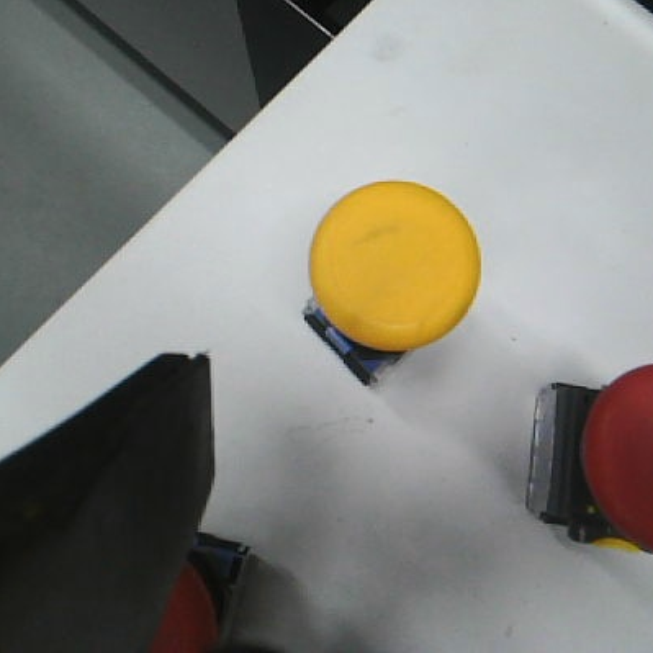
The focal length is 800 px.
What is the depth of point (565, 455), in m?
0.204
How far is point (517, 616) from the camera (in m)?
0.223
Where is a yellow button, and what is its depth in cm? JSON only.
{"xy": [396, 264], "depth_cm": 17.5}
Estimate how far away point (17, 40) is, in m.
1.027
